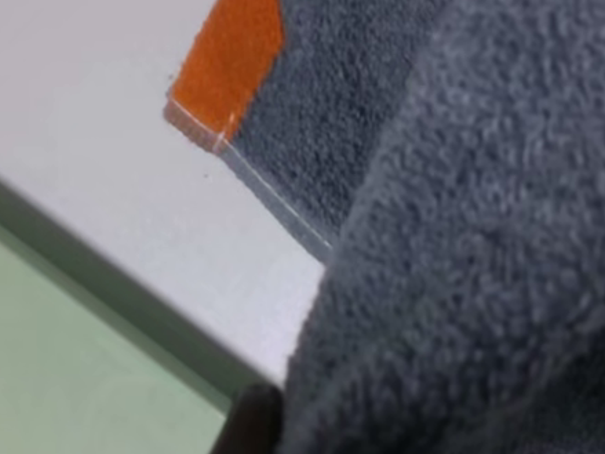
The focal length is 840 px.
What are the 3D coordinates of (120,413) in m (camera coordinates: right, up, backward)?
(-0.052, -0.053, -0.238)

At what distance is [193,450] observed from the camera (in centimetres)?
23.0

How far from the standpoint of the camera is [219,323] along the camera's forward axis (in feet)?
0.731

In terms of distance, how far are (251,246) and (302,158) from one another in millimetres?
27

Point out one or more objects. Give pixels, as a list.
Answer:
- towel [505,186]

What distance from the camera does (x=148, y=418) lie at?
23.5cm

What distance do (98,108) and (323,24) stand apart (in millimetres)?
67

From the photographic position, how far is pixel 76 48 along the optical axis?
22.6cm

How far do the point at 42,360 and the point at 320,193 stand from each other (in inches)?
4.01

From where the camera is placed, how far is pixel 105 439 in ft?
0.791

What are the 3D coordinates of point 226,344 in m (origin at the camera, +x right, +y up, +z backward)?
(-0.020, -0.031, -0.223)

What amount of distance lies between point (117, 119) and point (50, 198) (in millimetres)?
33

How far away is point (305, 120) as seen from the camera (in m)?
0.206

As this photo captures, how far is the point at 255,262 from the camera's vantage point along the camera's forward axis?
21.7 centimetres

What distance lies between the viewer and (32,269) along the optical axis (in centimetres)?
24.2
